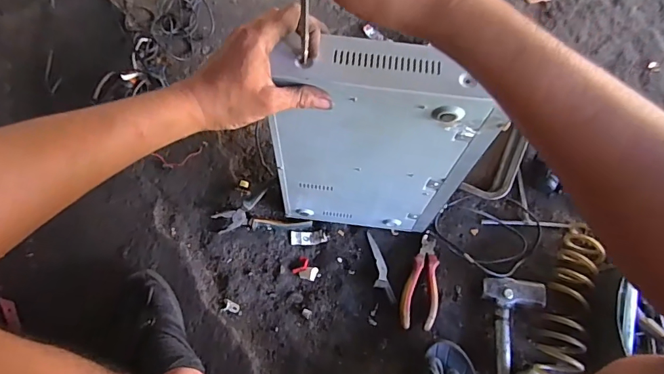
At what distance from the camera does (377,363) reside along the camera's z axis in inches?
29.12

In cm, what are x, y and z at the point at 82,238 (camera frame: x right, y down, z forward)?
(-43.5, 9.0, 77.9)

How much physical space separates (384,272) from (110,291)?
46.6cm

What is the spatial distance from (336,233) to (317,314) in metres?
0.150

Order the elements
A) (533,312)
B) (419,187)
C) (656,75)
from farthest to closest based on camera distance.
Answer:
(656,75) > (533,312) > (419,187)

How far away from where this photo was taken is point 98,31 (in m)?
0.900

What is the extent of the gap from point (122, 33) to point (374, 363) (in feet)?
2.577

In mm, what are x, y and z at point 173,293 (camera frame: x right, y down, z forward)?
(-264, 178, 746)

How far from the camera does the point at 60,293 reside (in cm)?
75.2

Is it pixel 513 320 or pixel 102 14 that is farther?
pixel 102 14

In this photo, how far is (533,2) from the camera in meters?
1.028

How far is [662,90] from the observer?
0.948m

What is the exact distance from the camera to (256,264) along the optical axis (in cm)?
79.3

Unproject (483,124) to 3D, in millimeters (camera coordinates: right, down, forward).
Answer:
(159, -65, 469)

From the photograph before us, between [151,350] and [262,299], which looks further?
[262,299]

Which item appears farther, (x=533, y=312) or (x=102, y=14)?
(x=102, y=14)

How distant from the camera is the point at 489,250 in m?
0.807

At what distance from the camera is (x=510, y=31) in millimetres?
255

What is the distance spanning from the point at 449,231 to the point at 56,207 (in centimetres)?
65.9

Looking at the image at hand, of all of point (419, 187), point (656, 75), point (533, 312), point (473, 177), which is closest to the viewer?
point (419, 187)

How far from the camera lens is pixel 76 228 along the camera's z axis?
30.75 inches

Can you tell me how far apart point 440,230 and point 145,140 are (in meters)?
0.591

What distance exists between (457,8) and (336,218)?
1.860ft
